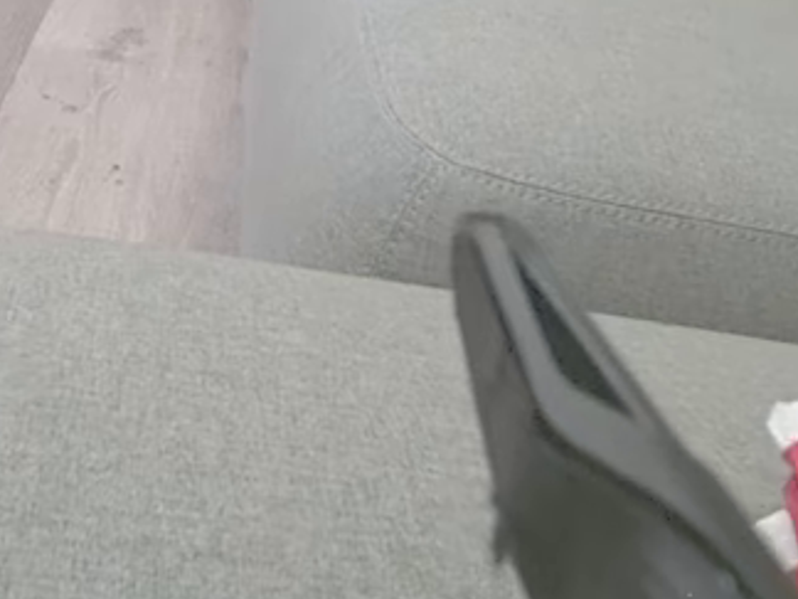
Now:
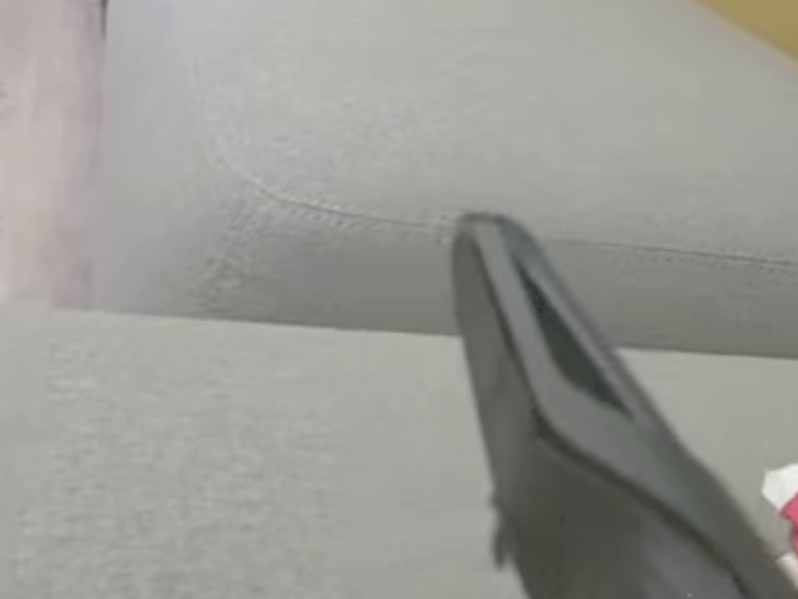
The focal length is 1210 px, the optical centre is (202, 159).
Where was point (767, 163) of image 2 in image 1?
out of view
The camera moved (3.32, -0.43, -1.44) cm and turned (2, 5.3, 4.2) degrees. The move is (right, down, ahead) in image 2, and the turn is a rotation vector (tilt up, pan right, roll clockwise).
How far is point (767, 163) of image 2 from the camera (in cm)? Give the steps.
Same point in image 1: out of view, so can't triangulate
Depth ≈ 70.0 cm
